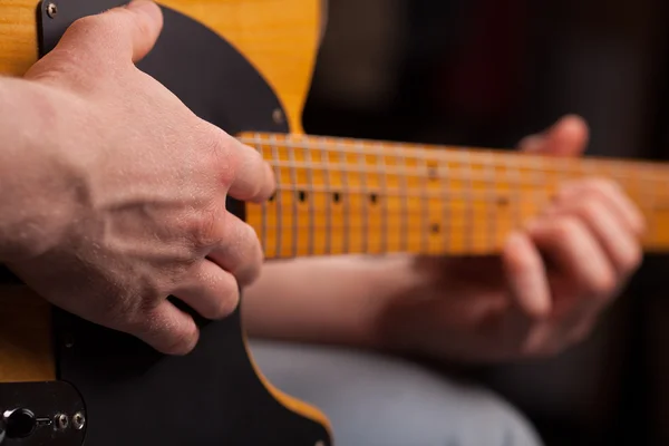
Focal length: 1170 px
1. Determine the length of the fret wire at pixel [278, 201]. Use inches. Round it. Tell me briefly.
2 in end to end.
